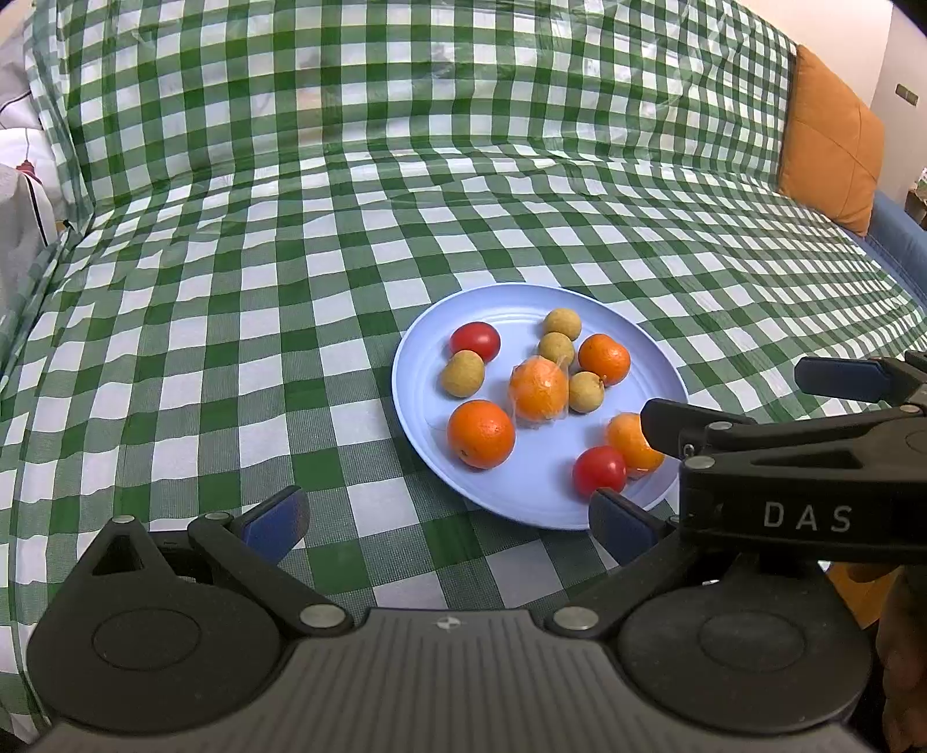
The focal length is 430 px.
- Do you think the light blue plate at (529, 490) or the red tomato at (478, 336) is closer to the camera?
- the light blue plate
- From the camera, how far is the fruit at (481, 432)? Roughly is fine.
- approx. 23 centimetres
- Can I get the width of the fruit at (481, 432)? Roughly is fine.
- approx. 4 centimetres
- What is the distance between the fruit at (481, 432) and the green-and-white checked plastic cloth at (278, 179), measured point to point? Roughly is fine.
- approx. 43 centimetres
- Tell me the distance between the light blue plate at (529, 490) and the red tomato at (478, 336). Roughly is fine.
- approx. 11 centimetres
